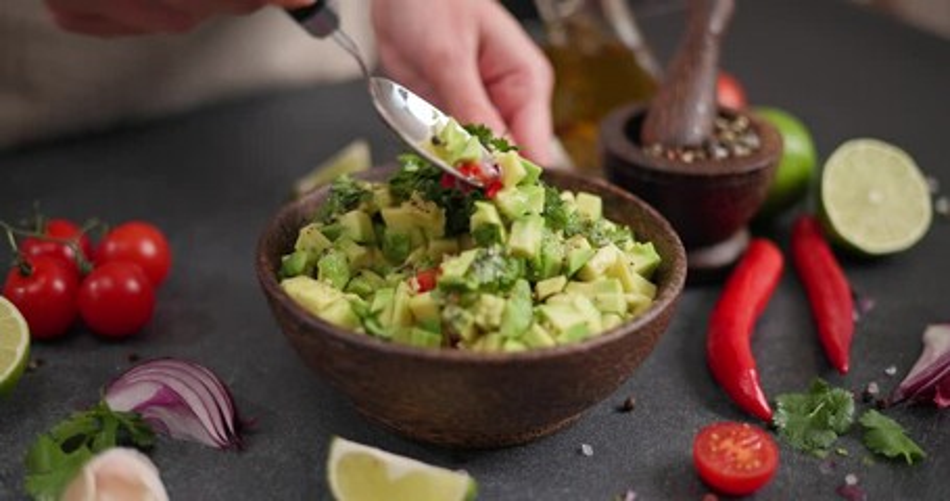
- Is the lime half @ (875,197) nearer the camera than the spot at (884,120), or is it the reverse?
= lime half @ (875,197)
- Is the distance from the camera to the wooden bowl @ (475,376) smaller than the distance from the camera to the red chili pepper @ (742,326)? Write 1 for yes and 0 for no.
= 1
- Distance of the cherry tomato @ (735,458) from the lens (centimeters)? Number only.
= 68.1
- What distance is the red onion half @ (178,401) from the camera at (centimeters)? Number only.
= 71.0
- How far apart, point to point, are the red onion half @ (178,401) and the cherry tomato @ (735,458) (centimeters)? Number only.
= 22.0
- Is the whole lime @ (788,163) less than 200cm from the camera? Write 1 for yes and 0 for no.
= 1
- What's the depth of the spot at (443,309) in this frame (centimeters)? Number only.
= 65.2
